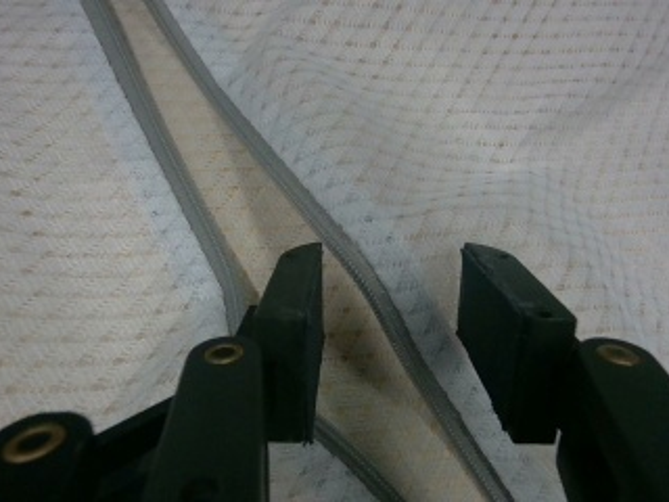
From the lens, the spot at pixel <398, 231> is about 10.0 cm away.
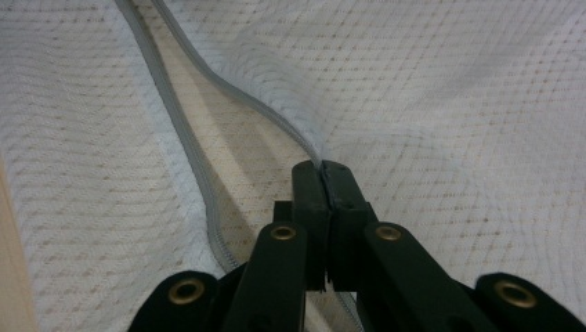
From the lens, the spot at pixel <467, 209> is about 12.7 cm away.
